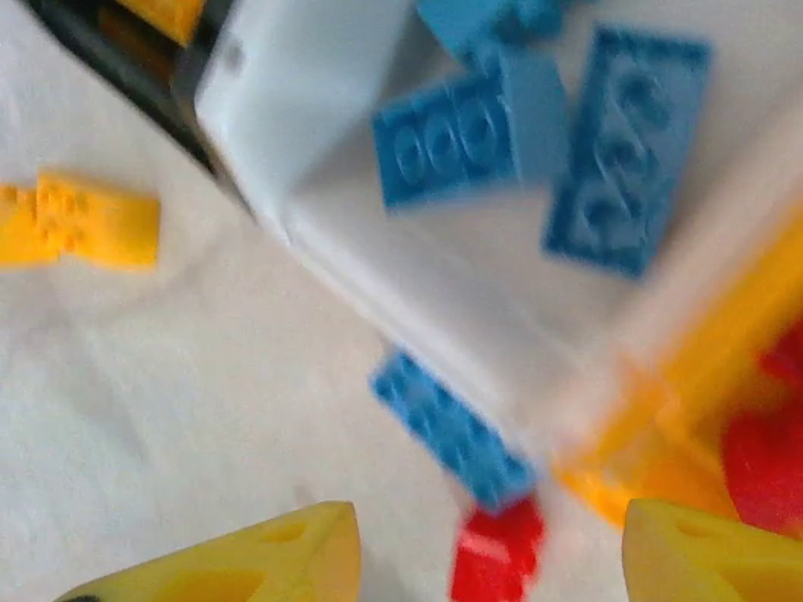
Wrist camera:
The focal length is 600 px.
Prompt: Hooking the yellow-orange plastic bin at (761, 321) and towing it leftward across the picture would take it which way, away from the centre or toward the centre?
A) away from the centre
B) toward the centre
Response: B

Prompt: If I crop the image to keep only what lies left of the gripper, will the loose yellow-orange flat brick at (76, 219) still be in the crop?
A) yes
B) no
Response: A

